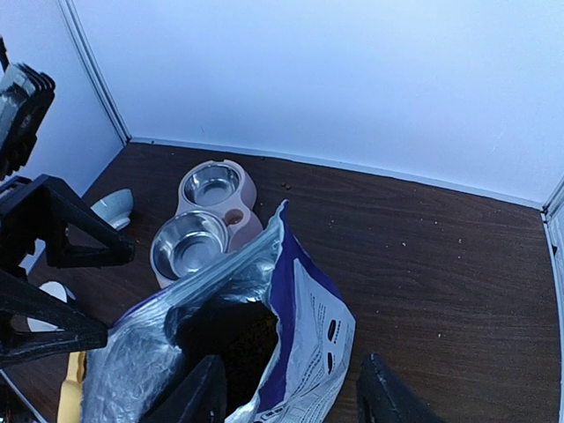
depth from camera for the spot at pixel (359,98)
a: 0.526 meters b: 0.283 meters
a
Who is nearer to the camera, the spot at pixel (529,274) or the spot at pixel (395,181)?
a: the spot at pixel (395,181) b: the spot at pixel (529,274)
b
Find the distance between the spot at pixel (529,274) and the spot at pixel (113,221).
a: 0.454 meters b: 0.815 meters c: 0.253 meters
b
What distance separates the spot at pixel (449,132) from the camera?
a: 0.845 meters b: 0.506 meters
b
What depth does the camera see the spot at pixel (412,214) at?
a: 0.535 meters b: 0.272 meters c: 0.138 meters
a
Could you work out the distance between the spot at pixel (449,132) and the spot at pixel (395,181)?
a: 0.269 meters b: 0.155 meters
b
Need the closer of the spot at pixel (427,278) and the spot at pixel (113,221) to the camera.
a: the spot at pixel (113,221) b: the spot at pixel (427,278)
b
